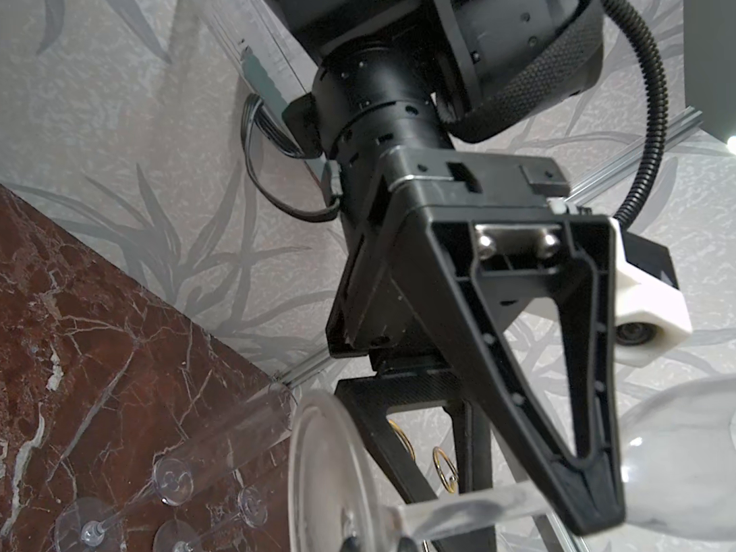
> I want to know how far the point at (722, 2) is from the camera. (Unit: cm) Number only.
68.1
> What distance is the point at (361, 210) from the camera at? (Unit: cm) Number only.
15.6
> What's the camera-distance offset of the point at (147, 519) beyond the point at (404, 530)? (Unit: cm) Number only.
41.6
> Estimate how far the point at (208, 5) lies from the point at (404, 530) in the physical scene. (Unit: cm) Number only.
63.9
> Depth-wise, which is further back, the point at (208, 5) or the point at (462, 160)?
point at (208, 5)
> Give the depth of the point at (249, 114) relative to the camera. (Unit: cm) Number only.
67.5
